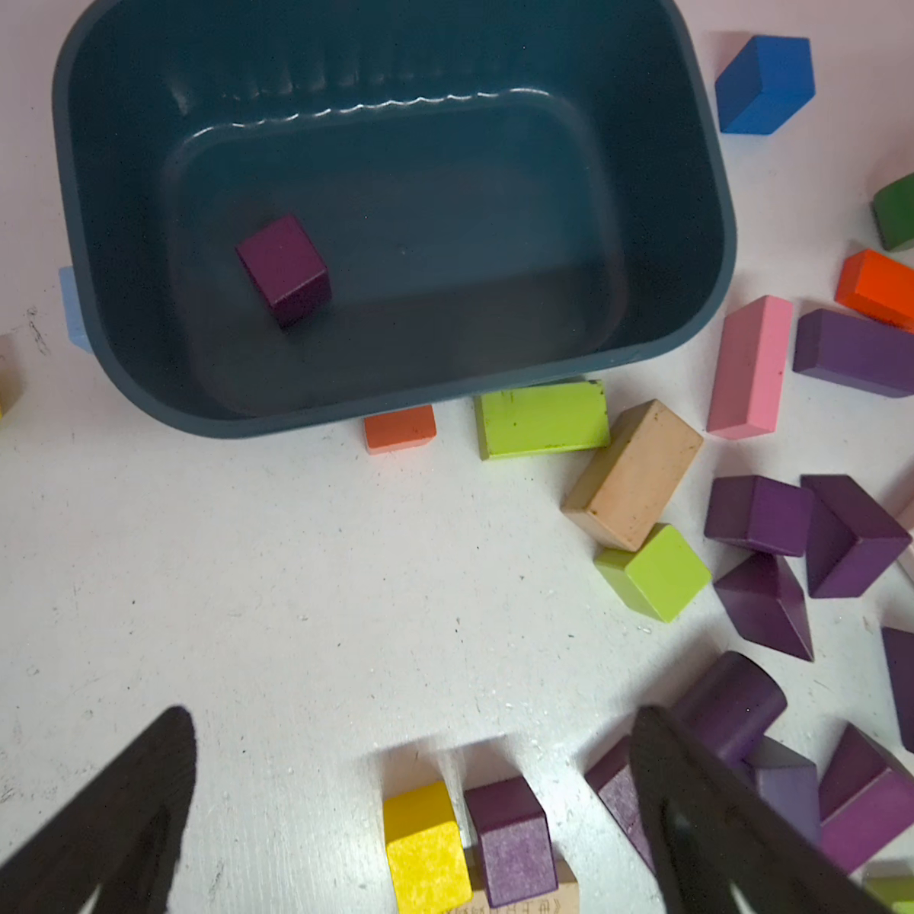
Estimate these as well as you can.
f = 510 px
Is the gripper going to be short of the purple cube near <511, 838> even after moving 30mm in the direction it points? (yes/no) yes
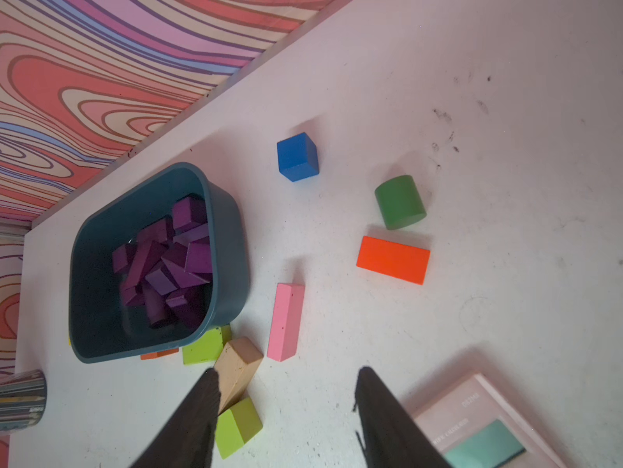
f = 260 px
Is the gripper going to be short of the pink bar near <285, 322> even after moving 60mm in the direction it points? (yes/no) yes
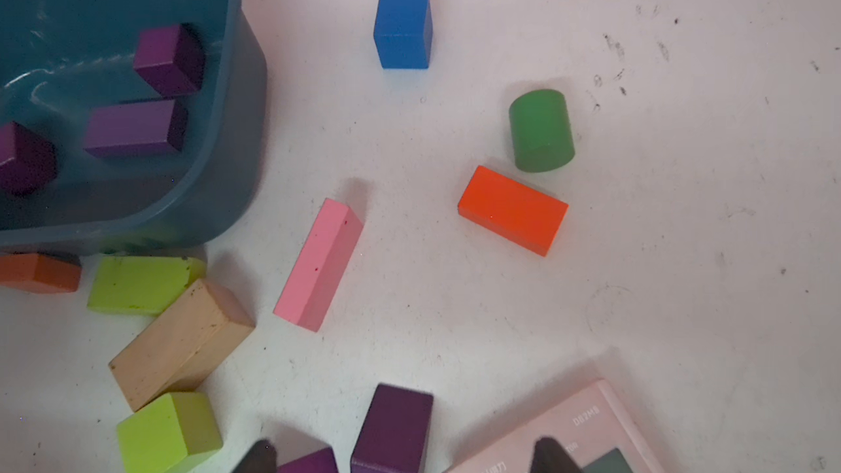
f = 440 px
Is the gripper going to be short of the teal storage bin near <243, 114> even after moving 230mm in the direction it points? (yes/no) no
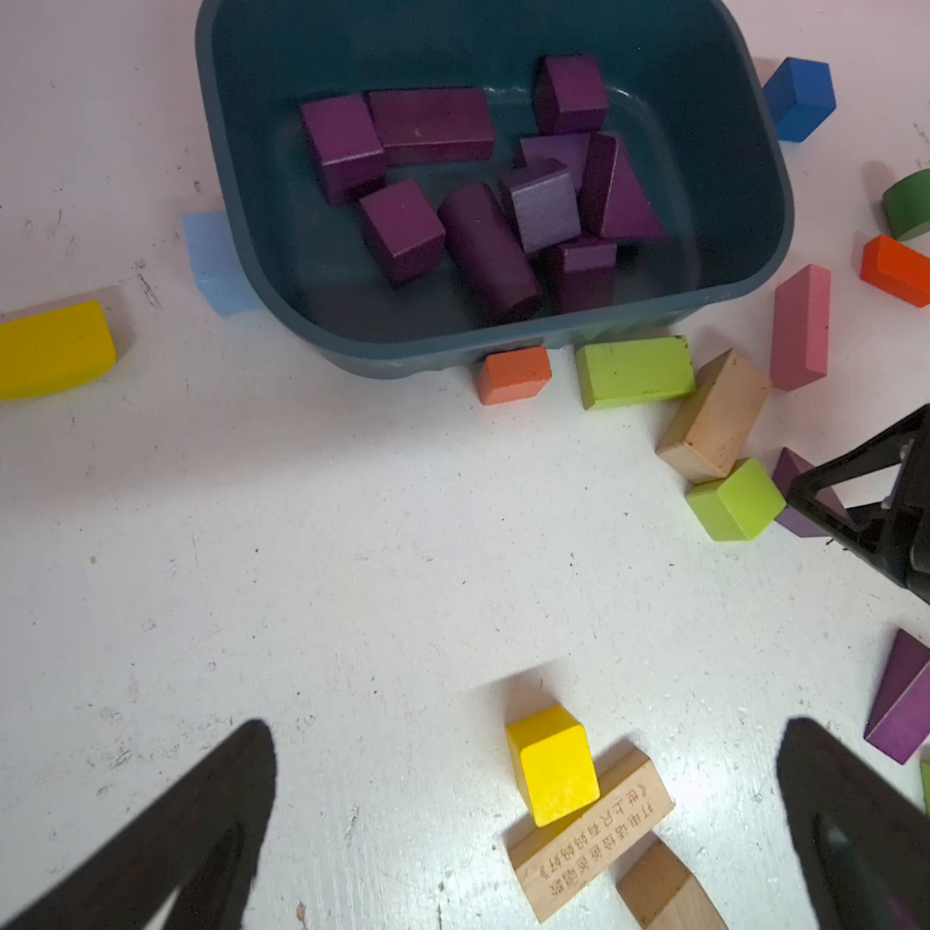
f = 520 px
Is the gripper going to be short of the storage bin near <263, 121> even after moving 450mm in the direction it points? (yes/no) no
